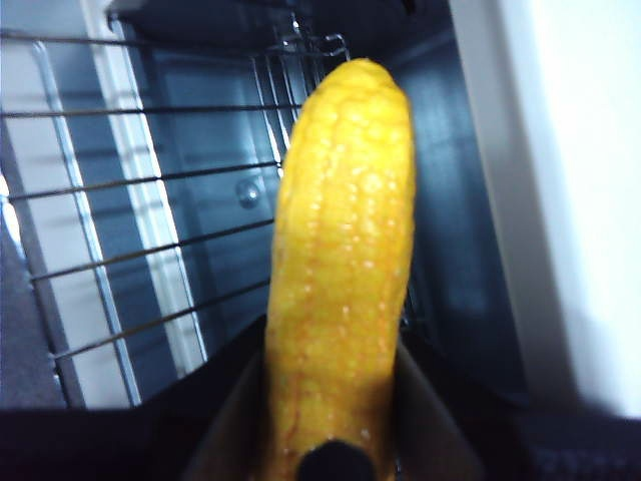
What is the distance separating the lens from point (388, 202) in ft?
0.318

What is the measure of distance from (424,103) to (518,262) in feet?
0.706

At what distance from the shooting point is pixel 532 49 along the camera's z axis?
0.075 m

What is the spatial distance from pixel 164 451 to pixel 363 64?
0.090 meters

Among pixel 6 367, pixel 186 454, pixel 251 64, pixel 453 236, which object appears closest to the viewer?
pixel 186 454

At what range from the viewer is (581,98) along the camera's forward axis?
0.248 feet

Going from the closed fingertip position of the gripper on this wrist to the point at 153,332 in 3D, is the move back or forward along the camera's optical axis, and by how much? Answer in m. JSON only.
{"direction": "forward", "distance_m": 0.091}

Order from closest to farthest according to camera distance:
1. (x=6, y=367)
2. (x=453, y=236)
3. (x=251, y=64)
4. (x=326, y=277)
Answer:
(x=326, y=277) < (x=6, y=367) < (x=251, y=64) < (x=453, y=236)

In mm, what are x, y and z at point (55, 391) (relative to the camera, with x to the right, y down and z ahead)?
(-116, 65, 193)

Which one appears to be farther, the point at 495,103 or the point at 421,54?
the point at 421,54

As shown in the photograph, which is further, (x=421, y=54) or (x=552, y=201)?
(x=421, y=54)

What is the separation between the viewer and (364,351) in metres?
0.096

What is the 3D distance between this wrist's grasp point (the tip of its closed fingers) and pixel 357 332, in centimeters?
4.0

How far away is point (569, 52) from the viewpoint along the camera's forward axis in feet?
0.247

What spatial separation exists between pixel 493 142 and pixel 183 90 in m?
0.182

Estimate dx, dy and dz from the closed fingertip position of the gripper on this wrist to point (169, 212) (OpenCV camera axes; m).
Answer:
(-0.072, -0.038, 0.071)

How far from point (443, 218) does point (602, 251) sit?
21.6 cm

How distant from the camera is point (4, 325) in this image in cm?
18.3

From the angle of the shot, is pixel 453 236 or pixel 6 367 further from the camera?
pixel 453 236

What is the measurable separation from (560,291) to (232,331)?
7.22 inches

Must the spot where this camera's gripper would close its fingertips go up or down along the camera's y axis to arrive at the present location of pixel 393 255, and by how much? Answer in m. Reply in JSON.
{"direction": "up", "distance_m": 0.022}

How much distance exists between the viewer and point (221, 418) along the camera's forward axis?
0.266 feet

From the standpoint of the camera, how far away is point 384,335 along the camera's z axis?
98 mm

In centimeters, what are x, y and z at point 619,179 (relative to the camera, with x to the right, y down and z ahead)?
(4.9, -1.0, 7.7)

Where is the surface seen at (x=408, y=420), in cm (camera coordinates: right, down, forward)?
(1.8, 4.1, 10.2)

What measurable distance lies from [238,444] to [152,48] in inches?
7.19

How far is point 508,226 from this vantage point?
83 millimetres
